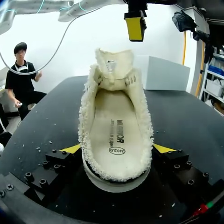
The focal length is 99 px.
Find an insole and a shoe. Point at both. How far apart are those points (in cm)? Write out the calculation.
Insole: at (116, 128), depth ≈ 11.6 cm
Shoe: at (114, 174), depth ≈ 6.6 cm
Gap across the image ≈ 2.9 cm
Depth gap = 11.6 - 6.6 = 5.0 cm
Total distance = √(gap across the image² + depth gap²) = √(2.9² + 5.0²) = 5.8 cm
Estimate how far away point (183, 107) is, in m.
0.27
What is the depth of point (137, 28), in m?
0.10
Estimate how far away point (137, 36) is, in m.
0.11
